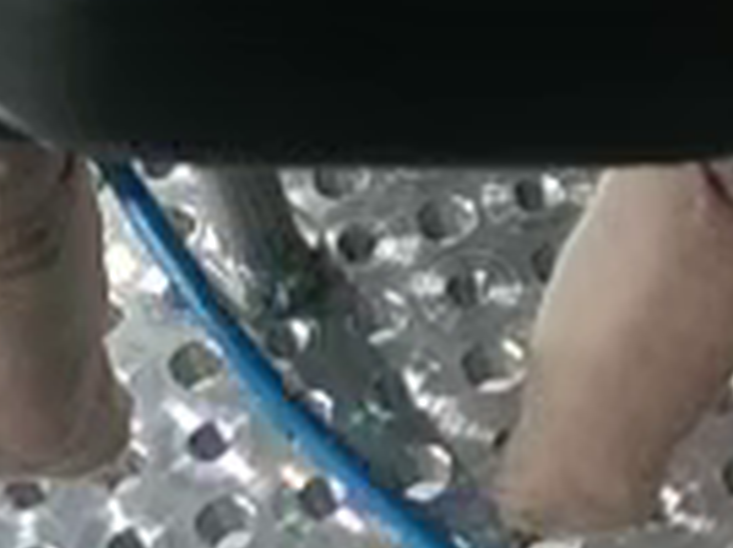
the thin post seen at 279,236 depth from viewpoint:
24.3 cm
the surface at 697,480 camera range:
22.2 cm
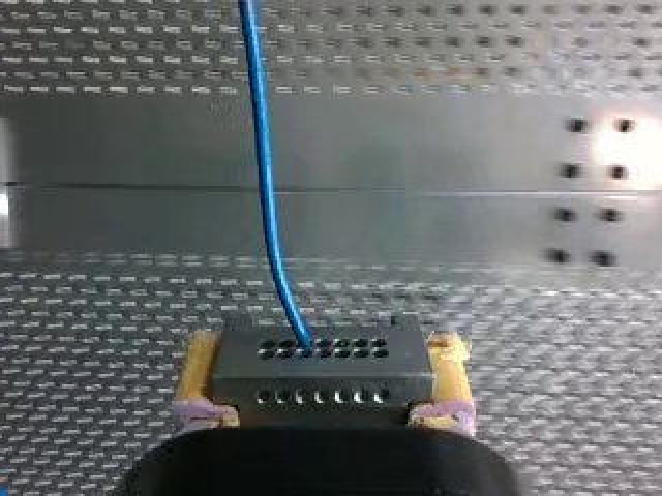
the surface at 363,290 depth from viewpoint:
47.2 cm
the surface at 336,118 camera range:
44.8 cm
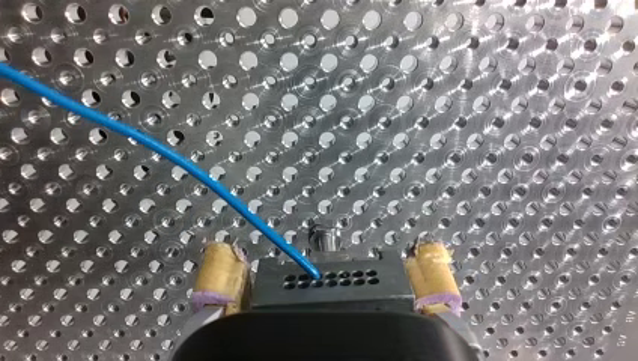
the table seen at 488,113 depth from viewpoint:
28.6 cm
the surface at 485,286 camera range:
33.9 cm
